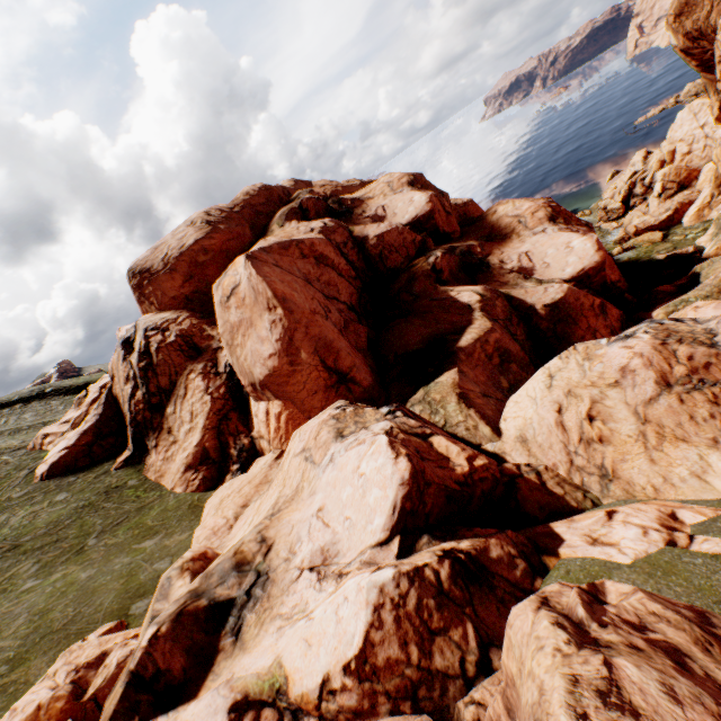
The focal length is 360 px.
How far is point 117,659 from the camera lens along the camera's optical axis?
12609mm

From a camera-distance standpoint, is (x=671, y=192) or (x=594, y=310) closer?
(x=594, y=310)

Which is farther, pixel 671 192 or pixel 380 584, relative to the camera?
pixel 671 192

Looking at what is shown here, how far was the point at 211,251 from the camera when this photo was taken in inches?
1304

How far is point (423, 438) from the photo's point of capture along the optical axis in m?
13.5

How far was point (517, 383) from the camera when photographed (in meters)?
22.8

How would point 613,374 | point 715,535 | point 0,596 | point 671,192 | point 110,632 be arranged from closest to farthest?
point 715,535, point 613,374, point 110,632, point 0,596, point 671,192

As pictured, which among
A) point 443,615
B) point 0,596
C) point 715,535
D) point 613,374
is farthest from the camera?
point 0,596

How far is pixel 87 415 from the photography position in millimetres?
36781

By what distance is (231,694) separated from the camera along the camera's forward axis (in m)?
7.52

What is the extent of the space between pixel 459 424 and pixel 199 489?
787 inches

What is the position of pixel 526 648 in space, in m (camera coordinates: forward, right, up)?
(3.05, 1.41, -2.44)

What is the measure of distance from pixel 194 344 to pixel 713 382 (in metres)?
31.8

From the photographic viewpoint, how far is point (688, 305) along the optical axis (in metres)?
23.8

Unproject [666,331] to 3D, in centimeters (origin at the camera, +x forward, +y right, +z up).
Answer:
(1349, 1145, 108)

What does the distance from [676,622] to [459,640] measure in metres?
5.42

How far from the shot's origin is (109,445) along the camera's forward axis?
34.1m

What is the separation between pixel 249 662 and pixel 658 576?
951cm

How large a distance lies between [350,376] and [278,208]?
2876cm

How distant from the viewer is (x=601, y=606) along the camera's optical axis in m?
3.30

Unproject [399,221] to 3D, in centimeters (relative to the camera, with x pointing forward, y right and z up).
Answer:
(3650, 394, 1409)

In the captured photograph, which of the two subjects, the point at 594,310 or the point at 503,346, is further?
the point at 594,310

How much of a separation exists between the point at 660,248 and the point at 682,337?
3834 centimetres
